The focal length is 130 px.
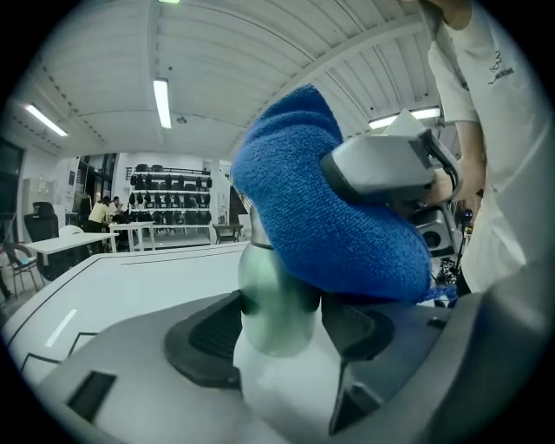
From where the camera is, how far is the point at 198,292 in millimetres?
174

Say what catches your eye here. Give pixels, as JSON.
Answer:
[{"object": "drink container", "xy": [276, 296]}]

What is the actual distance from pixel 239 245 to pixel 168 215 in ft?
10.214

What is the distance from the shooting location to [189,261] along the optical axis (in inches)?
11.14

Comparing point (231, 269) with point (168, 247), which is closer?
point (231, 269)

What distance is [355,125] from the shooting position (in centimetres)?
210.6

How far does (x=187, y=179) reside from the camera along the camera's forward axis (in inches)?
104.54

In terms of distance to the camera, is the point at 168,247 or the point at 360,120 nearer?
the point at 360,120

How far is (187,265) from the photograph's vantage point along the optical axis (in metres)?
0.259

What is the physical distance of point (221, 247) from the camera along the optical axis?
426 millimetres

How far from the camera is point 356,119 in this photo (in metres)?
1.919

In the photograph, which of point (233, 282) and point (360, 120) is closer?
point (233, 282)

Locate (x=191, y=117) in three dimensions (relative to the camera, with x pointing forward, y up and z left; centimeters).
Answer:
(185.7, 211.6, 175.1)

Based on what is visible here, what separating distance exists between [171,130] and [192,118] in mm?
714

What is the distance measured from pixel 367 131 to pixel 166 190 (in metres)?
4.697

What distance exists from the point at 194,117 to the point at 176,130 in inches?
26.88

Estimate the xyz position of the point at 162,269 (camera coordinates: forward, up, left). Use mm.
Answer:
(222, -99, 257)

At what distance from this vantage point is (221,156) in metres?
3.372
